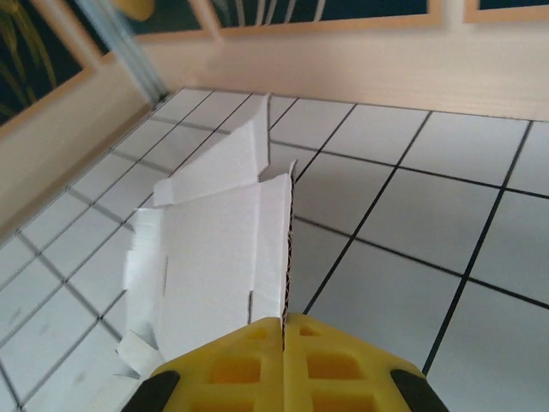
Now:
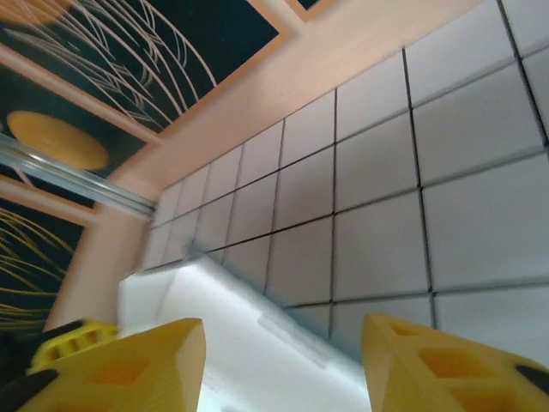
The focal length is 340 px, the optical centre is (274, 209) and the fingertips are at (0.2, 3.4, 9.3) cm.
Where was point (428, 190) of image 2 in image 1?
[471, 284]
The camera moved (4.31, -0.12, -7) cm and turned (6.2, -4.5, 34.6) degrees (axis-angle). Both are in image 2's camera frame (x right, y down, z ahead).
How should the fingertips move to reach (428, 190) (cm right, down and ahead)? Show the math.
Match in image 1: (471, 284)
Lens distortion: small
Corrected for the turn = (471, 284) rotated by (-6.2, 4.5, -34.6) degrees = (529, 183)
Shift in x = 529 - 428 = 101 px
Pixels from centre = 529 - 274 = 255 px
Depth = (focal length * move right - pixels from centre * move ahead) / shift = (340 * 4.31 - 255 * (-7)) / 101 = (1465.4 - (-1785)) / 101 = 3250.4 / 101 = 32.2 cm
Right of the camera ≈ 14.7 cm
Down from the camera ≈ -1.9 cm
Offset = (right, down, depth) - fingertips = (14.7, -1.9, 32.2) - (0.2, 3.4, 9.3) = (14.5, -5.3, 22.9) cm
Between the fingers? no
